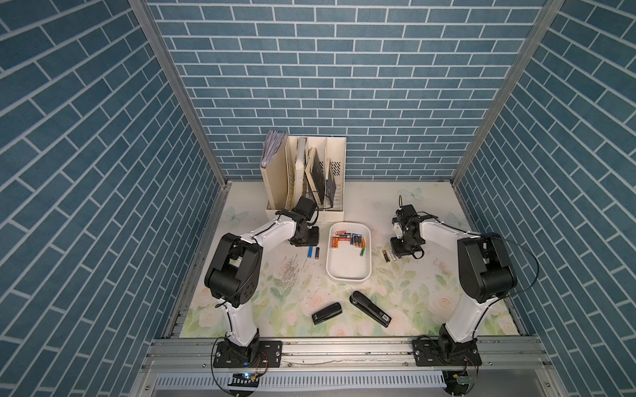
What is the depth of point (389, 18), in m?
0.74
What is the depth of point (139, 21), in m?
0.72
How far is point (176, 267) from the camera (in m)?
0.90
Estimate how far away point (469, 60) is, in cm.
84.1
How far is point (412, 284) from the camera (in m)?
0.90
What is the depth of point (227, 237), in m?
0.52
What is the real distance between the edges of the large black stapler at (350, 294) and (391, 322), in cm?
15.8
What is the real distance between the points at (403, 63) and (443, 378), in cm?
101.2
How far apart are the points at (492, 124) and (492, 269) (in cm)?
74.0
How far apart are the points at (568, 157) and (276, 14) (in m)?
0.94
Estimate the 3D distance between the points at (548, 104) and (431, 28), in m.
0.43
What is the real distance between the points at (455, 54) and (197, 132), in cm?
102.6
